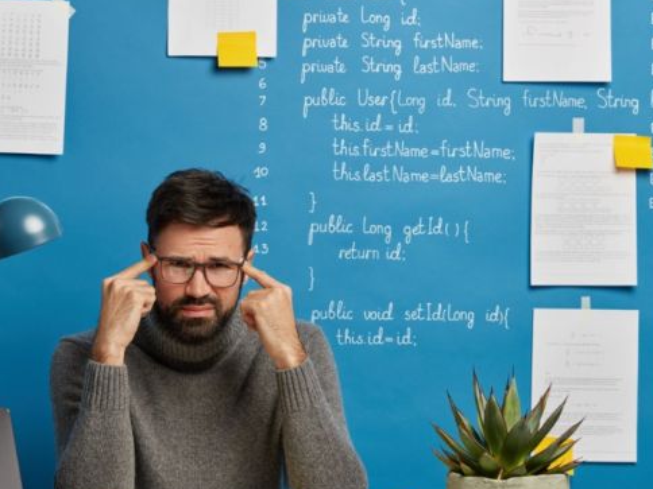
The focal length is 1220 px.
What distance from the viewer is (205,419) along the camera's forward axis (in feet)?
7.87

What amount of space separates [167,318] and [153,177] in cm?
59

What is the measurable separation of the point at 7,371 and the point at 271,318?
2.80ft

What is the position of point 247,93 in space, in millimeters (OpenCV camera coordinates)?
(-187, -358, 2904)

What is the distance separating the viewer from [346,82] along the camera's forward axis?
2.94 metres

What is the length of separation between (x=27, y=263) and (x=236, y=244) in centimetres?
69

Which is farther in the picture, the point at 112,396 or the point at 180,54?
the point at 180,54

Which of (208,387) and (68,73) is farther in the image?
(68,73)

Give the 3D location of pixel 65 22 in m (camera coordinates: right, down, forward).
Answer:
(-0.61, -0.52, 2.86)

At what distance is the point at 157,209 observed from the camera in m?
2.40

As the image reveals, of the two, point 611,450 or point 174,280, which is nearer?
point 174,280

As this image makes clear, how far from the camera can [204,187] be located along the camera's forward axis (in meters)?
2.40

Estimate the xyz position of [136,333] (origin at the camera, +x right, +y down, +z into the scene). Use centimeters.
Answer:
(-38, 18, 246)

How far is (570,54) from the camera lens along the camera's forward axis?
299 centimetres

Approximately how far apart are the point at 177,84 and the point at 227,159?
21 cm

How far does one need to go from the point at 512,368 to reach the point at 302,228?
1.96ft

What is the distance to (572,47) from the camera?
299cm

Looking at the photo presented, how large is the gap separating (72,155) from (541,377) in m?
1.23

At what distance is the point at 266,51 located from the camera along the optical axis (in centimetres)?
291

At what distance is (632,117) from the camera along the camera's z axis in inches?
118

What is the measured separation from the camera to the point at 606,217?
9.81 feet
